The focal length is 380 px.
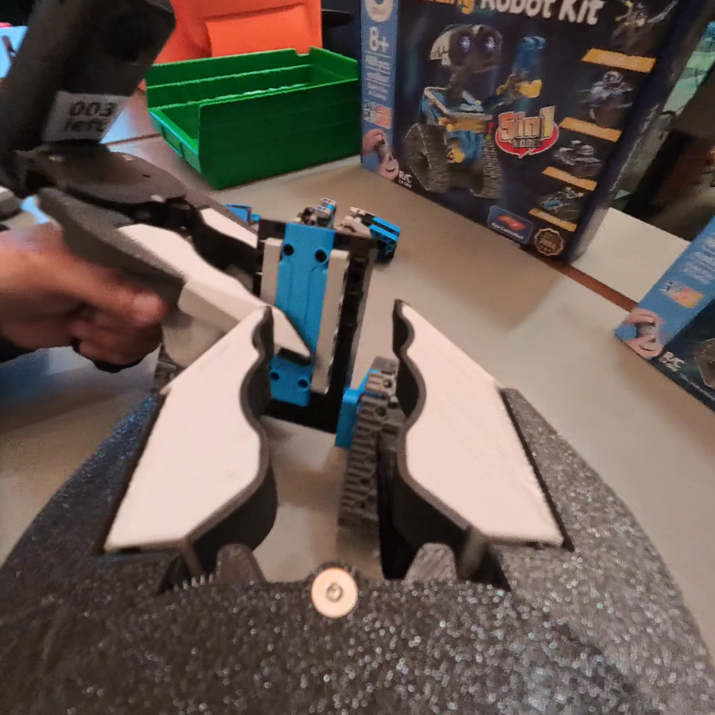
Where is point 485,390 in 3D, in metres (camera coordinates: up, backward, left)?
(-0.008, -0.094, -0.030)

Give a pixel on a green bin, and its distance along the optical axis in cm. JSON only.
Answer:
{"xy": [258, 113], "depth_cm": 45.0}

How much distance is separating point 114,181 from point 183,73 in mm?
508

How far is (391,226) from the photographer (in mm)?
388

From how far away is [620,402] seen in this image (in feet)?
0.978

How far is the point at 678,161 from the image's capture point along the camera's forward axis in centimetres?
162.0

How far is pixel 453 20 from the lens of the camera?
1.159 ft

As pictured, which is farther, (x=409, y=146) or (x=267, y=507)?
(x=409, y=146)

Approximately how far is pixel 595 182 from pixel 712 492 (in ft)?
0.836

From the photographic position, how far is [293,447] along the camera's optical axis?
0.844 ft

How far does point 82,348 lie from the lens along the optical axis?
22.1cm

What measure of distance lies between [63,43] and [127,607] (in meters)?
0.203

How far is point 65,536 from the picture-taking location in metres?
0.061

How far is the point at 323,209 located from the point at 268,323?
0.290 metres

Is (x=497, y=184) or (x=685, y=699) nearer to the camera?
(x=685, y=699)

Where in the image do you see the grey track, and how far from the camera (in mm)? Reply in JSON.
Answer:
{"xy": [369, 434], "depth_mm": 189}

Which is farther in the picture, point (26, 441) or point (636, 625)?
point (26, 441)

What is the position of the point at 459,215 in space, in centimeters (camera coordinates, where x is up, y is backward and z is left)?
(17.6, -47.4, -12.4)

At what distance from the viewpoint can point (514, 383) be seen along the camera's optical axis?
1.001ft

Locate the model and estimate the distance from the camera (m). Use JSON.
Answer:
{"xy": [308, 281], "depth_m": 0.179}
